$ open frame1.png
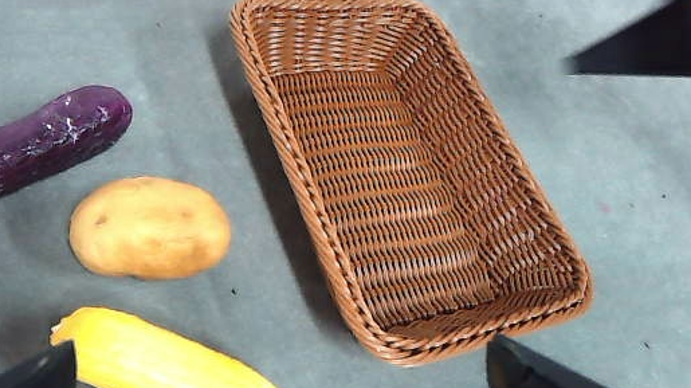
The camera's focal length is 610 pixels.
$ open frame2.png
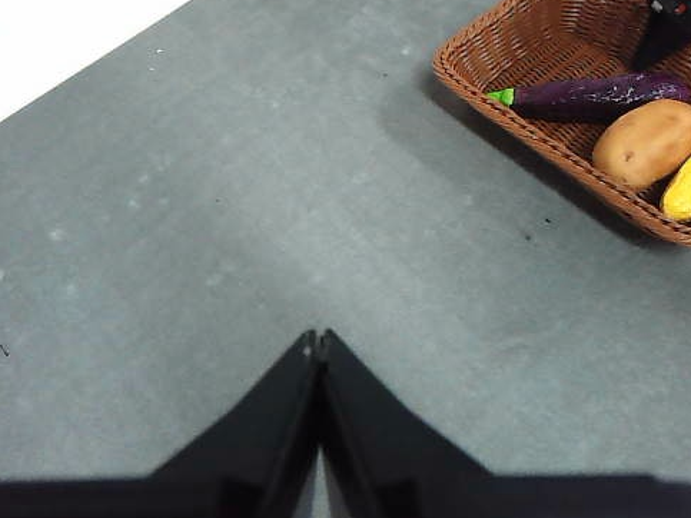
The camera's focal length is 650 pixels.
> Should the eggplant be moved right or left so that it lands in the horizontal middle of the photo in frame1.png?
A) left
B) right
B
